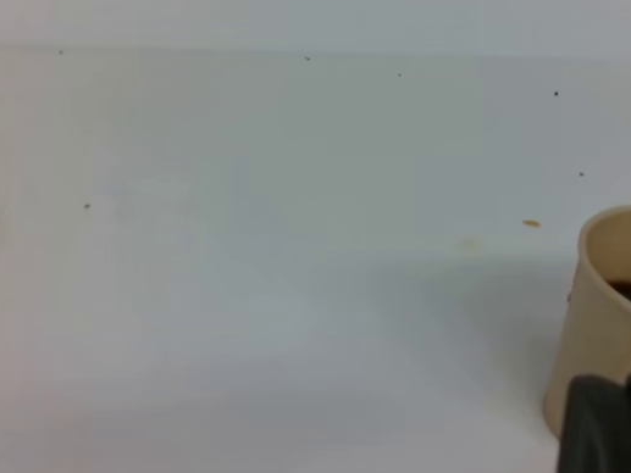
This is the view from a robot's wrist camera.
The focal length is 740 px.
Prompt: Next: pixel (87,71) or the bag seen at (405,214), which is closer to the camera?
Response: I don't see the bag anywhere in the frame.

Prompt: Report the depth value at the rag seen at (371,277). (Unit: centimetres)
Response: There isn't a rag in this view.

Prompt: Give the pixel coordinates of the table.
Response: (303,228)

